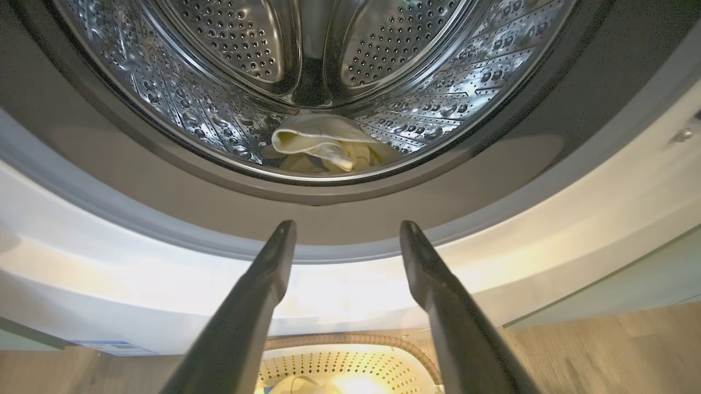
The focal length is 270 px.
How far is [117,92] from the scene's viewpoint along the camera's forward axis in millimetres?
173

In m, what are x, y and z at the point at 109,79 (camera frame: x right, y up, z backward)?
(-0.158, 0.073, -0.168)

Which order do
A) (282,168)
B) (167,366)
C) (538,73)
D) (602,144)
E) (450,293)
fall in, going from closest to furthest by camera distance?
(450,293) → (602,144) → (538,73) → (282,168) → (167,366)

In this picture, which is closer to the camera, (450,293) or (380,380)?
(450,293)

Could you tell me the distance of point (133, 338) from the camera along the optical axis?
29.8 centimetres

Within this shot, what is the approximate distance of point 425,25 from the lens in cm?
39.7

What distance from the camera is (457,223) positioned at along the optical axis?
0.619 ft

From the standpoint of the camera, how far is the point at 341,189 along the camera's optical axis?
0.246m

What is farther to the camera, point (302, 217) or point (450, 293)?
point (302, 217)

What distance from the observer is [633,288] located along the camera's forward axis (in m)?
0.316

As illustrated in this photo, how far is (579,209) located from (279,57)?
1.397 ft

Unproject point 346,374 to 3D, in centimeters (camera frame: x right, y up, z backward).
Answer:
(-0.6, -29.0, -41.7)

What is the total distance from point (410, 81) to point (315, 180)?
298 mm

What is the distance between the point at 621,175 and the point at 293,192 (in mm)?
229

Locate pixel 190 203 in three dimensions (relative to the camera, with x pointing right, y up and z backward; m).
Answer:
(-0.106, -0.009, -0.177)

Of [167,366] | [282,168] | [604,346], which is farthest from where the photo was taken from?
[604,346]

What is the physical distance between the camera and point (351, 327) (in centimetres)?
31.7

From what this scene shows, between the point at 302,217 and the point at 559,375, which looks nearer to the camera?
the point at 302,217

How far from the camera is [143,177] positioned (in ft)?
0.525

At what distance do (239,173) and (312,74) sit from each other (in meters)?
0.283

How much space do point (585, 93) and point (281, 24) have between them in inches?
15.12

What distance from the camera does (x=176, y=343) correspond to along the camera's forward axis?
0.322 metres

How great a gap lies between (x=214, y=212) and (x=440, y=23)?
41.0cm
